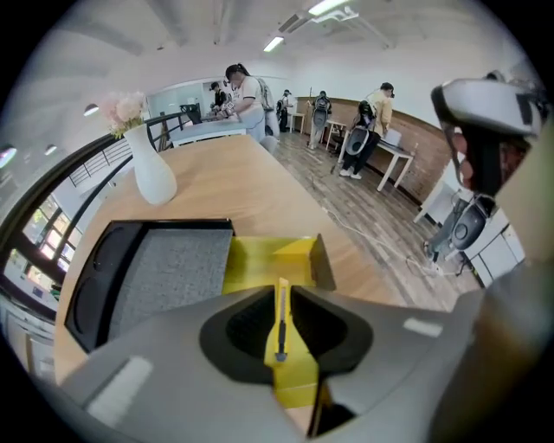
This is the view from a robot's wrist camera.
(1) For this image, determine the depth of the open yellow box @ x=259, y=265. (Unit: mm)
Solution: 201 mm.
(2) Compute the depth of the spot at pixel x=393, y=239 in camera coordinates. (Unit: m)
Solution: 1.283 m.
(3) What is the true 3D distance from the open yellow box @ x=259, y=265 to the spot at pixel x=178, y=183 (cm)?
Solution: 40.7 cm.
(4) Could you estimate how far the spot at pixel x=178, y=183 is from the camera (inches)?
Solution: 14.5 in.
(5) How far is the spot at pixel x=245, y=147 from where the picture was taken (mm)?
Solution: 606 mm.
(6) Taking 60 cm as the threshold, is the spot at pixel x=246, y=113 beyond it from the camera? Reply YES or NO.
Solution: YES.
